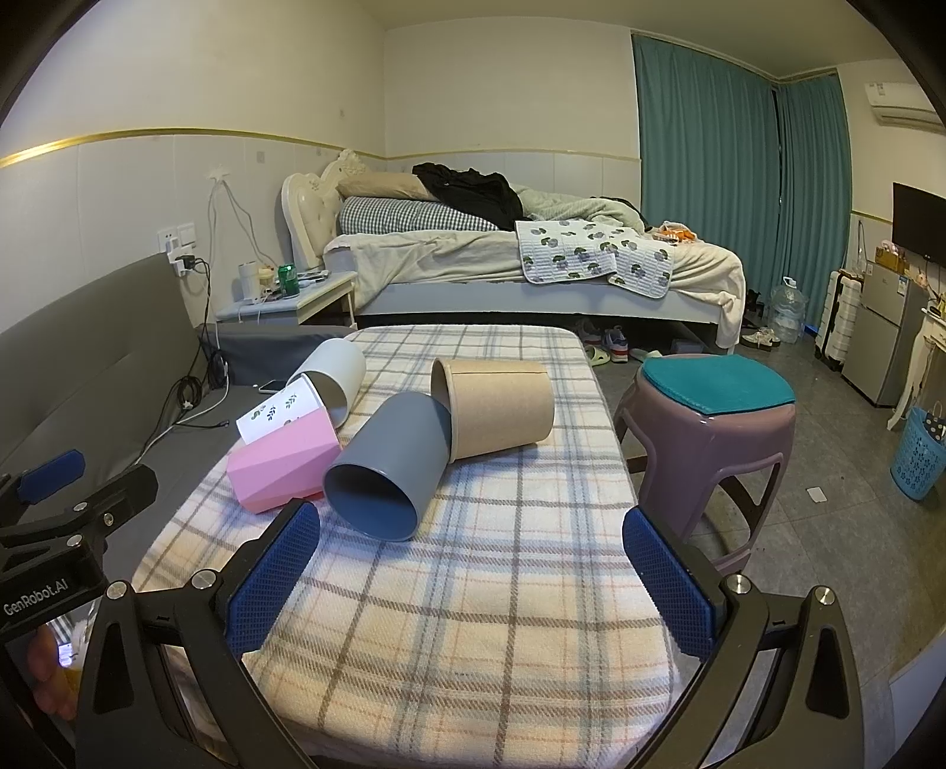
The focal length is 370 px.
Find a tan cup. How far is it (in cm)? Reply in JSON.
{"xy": [501, 404], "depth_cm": 27.6}
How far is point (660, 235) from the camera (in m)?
1.358
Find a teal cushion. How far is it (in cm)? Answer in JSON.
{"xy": [710, 385], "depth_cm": 49.5}
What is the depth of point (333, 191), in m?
1.590
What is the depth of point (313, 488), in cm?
25.3
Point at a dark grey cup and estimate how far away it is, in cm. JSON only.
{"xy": [405, 436], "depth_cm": 23.9}
